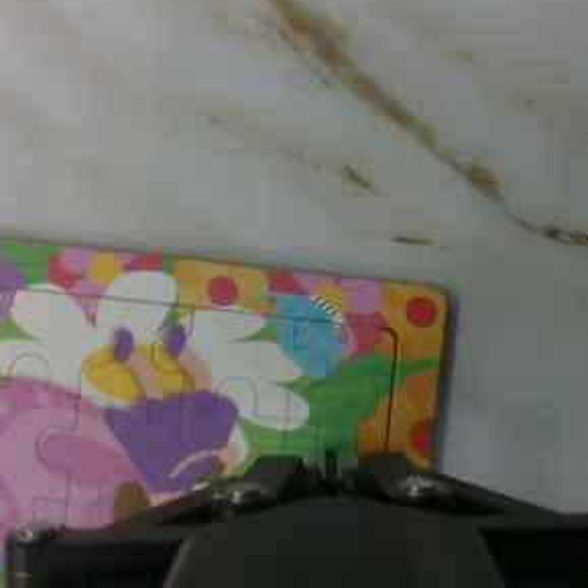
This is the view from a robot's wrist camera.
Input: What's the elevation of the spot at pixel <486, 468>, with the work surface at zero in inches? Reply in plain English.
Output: Its height is 0.0 inches.
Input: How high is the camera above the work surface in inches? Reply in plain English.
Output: It's 10.7 inches up.
